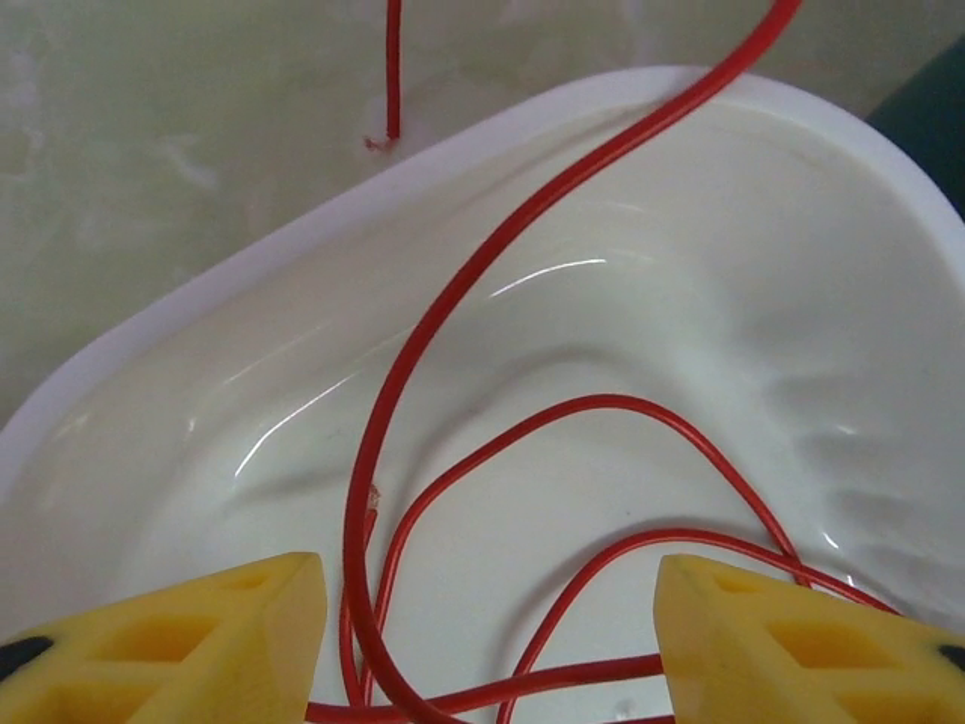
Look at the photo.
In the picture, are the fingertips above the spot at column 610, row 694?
yes
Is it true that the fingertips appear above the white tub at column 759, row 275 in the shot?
no
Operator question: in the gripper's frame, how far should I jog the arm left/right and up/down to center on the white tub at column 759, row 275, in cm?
5 centimeters right and 3 centimeters up
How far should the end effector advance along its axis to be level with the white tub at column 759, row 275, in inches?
2 inches
